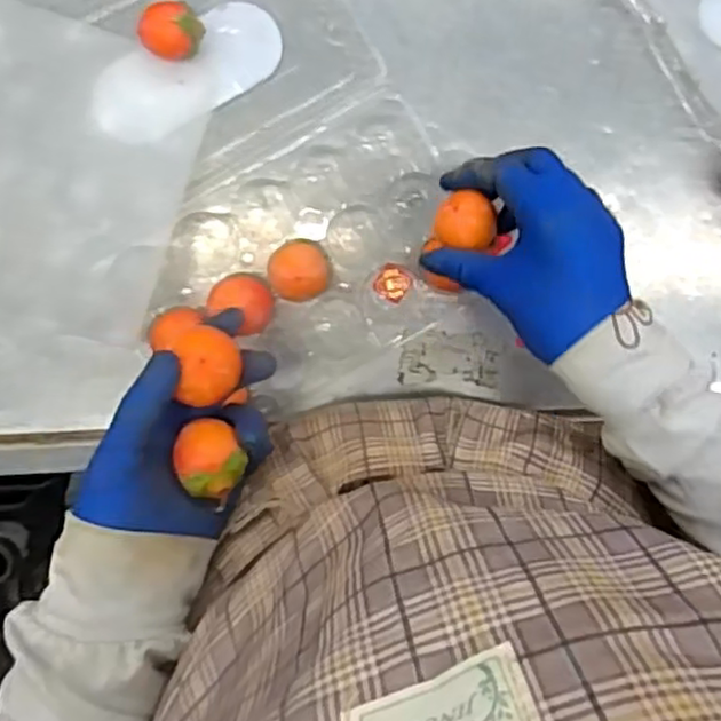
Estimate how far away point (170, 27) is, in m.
0.484
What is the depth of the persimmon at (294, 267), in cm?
51.5
